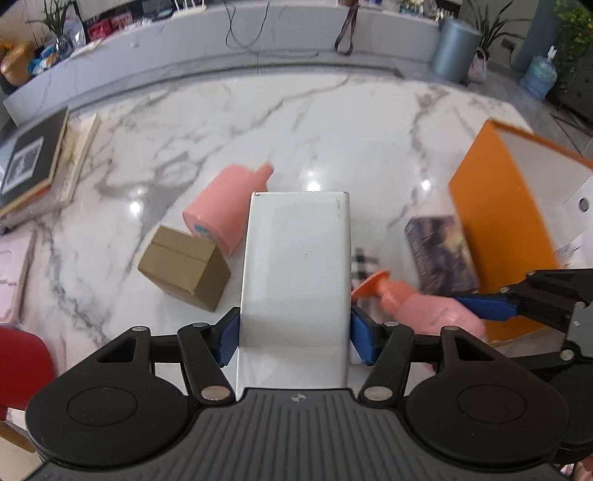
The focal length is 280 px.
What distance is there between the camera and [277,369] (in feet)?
0.41

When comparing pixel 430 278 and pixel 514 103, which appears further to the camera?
pixel 514 103

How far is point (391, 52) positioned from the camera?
4.342 ft

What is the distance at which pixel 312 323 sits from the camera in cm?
13.4

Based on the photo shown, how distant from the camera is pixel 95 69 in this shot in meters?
1.09

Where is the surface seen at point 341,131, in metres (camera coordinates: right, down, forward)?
(0.060, -0.160, 0.356)

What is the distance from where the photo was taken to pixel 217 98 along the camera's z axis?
39.2 centimetres

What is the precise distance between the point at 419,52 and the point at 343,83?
4.787ft

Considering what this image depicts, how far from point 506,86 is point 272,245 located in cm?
240.6

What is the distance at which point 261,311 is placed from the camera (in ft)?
0.45

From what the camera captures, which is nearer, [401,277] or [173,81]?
[401,277]

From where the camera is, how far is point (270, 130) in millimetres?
353

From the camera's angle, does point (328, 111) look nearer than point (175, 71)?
Yes

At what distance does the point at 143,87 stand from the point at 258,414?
64.99 inches

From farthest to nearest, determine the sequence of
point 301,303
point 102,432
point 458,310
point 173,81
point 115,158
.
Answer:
point 173,81 > point 115,158 > point 458,310 > point 301,303 > point 102,432

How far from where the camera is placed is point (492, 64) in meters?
1.49

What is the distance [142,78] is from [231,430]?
5.799 feet

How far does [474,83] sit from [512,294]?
6.330 ft

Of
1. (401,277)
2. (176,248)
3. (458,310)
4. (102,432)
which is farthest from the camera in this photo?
(401,277)

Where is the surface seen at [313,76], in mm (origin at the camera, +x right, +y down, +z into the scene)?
(28, -307, 432)

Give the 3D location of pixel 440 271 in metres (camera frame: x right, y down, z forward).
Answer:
(0.134, 0.023, 0.237)

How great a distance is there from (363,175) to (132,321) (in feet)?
0.98

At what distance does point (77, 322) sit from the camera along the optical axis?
0.22 meters
